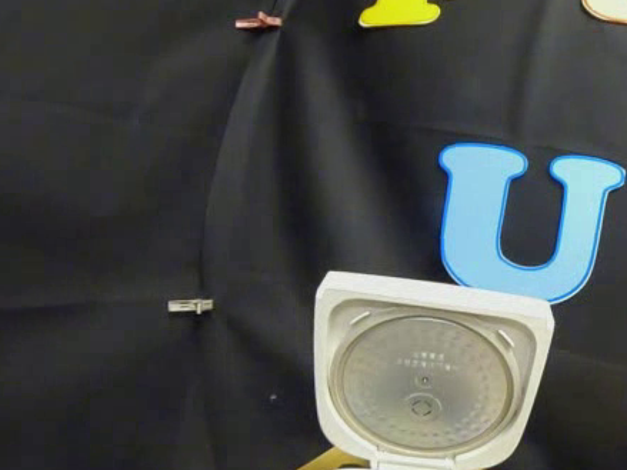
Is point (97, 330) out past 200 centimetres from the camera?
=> No.
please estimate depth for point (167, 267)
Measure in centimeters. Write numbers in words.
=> Ninety-seven centimetres.
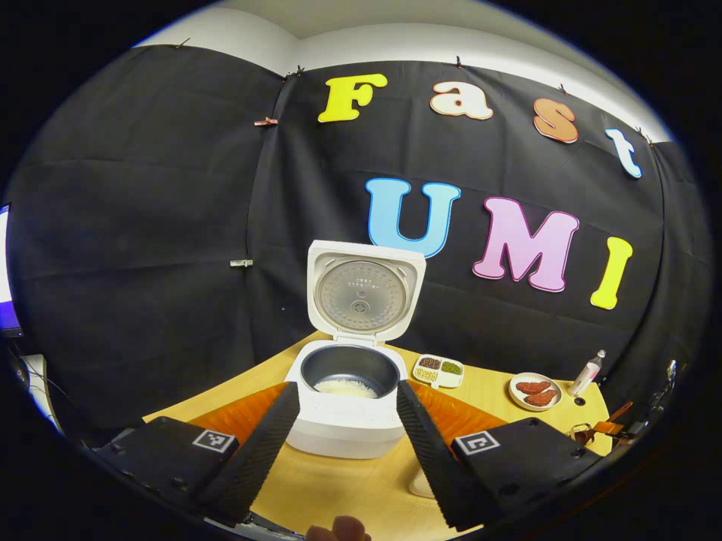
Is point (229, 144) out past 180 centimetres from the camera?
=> No.
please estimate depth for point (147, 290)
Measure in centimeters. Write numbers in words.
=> Sixty centimetres.
